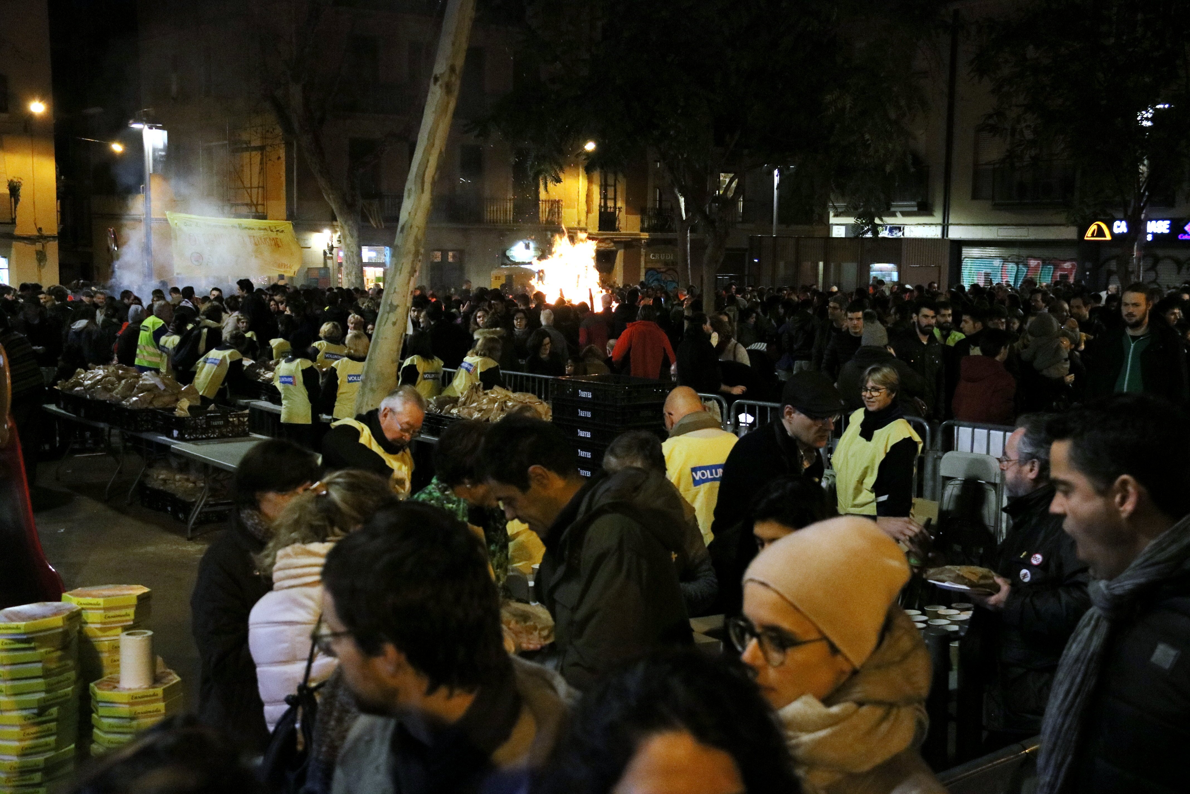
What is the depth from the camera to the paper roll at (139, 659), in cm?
516.4
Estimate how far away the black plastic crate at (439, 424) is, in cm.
1083.6
